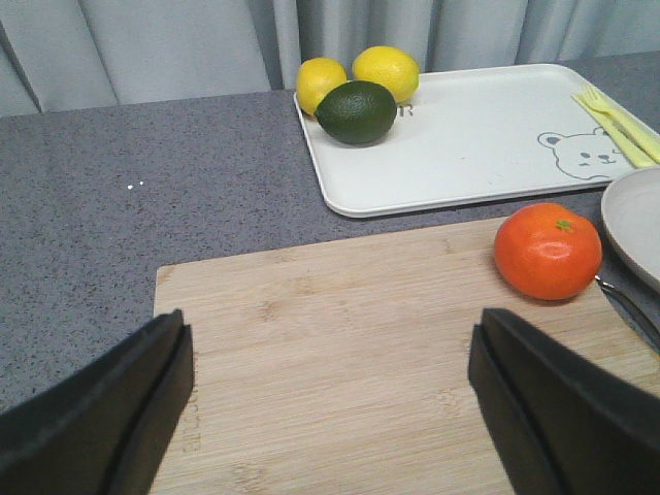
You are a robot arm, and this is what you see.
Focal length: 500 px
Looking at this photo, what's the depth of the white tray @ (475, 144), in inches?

21.8 inches

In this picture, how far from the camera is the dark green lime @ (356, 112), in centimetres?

51.2 centimetres

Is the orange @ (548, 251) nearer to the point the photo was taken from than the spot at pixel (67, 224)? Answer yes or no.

yes

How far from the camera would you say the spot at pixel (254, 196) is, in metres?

0.487 metres

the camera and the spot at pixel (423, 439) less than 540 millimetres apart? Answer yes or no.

yes

